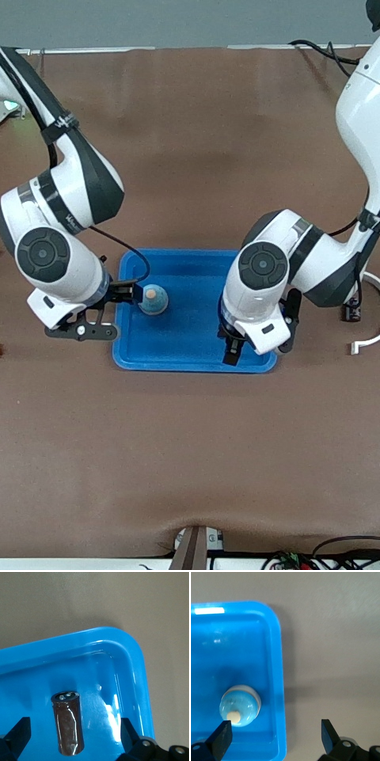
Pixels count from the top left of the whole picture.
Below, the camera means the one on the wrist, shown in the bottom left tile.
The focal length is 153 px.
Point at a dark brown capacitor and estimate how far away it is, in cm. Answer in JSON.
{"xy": [68, 727], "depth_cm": 15.1}
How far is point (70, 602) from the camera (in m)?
0.16
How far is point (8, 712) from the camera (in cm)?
17.4
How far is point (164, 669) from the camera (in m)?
0.17
